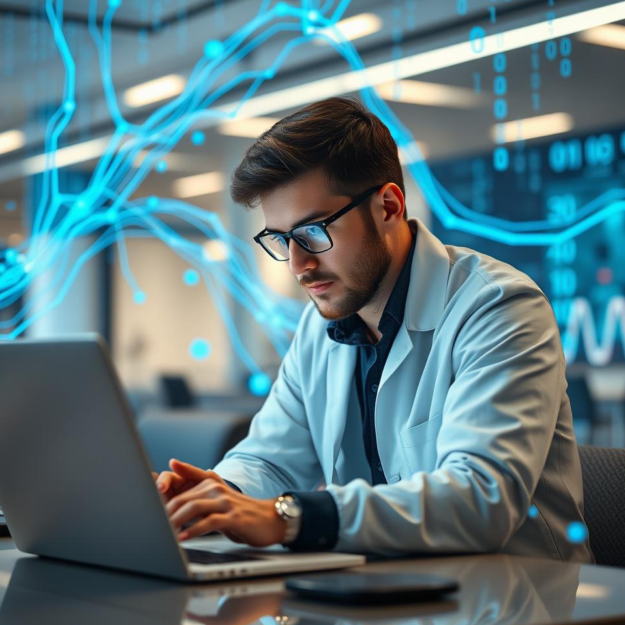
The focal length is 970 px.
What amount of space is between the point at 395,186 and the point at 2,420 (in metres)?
0.79

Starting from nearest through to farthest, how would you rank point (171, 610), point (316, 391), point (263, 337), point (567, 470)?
point (171, 610)
point (567, 470)
point (316, 391)
point (263, 337)

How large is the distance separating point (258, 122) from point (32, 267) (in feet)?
3.95

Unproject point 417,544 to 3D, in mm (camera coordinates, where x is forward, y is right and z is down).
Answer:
(1124, 122, 269)

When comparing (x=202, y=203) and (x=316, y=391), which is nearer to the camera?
(x=316, y=391)

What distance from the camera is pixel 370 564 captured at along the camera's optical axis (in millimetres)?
1074

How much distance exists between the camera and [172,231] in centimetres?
400

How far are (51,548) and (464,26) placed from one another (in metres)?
2.23

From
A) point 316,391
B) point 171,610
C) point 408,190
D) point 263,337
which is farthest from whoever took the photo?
point 263,337

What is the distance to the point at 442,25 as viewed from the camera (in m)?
3.00

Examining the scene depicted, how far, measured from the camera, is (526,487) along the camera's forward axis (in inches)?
47.7

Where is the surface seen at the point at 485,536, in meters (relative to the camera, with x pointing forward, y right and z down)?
(1.17, 0.21, 0.27)

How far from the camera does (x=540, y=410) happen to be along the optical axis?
1.29 metres

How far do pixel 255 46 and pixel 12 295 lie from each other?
1.51 metres

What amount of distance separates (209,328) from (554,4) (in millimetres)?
1926

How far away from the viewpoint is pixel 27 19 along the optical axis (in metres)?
4.09

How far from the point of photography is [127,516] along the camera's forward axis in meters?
1.00

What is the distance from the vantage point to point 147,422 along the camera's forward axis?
2.37m

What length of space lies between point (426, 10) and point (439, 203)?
61 centimetres

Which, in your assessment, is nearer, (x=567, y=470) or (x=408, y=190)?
(x=567, y=470)

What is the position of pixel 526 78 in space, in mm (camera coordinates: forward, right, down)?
(2775, 615, -671)

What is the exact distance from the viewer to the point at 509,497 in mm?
1189
